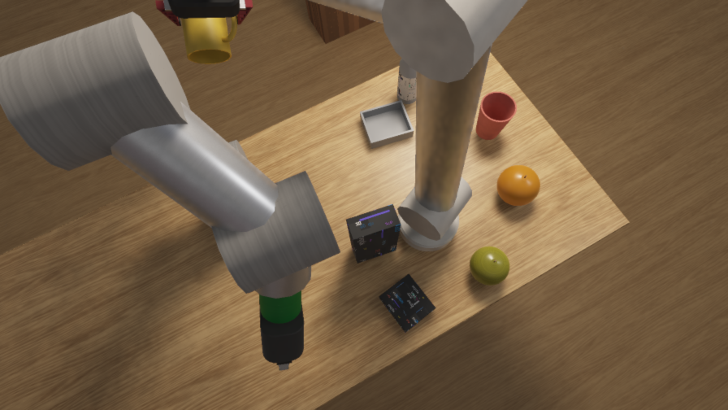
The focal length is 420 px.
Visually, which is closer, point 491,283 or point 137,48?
point 137,48

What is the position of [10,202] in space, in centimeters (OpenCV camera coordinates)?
(-163.3, -0.9, 192.2)

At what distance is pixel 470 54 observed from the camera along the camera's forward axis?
33.3 centimetres

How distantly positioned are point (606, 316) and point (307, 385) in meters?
1.421

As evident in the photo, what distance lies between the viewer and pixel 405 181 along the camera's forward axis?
0.908 metres

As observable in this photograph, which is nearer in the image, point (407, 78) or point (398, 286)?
point (398, 286)

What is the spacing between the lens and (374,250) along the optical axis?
791mm

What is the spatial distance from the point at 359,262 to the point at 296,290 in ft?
1.151

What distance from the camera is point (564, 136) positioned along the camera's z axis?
1.969 meters

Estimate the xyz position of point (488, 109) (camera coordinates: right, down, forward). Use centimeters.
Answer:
(27.4, -21.0, 91.6)

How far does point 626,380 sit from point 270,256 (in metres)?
1.718

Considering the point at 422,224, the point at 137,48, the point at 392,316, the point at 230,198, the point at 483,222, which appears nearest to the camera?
the point at 137,48

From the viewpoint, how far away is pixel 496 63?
100.9 cm

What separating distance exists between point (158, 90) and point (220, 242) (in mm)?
158

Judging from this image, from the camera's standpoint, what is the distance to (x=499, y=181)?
84.9 cm

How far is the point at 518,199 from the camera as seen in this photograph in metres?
0.827

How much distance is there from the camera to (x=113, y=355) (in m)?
0.797
